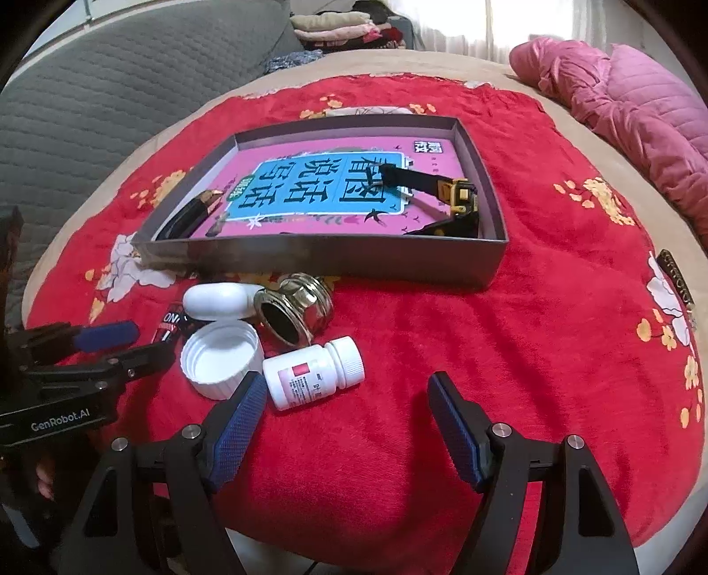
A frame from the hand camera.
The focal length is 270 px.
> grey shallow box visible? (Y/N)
Y
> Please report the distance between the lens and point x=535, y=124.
I'd estimate 30.9 cm.
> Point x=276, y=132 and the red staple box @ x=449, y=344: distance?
I don't see any red staple box in this image.
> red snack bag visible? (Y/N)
N
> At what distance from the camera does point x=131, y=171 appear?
It's about 42.1 cm away.
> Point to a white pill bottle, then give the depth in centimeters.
x=314, y=371, 12.1 cm
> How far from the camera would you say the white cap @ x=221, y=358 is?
Roughly 15.4 cm from the viewpoint.
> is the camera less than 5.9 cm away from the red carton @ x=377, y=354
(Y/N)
There isn't a red carton in this view.
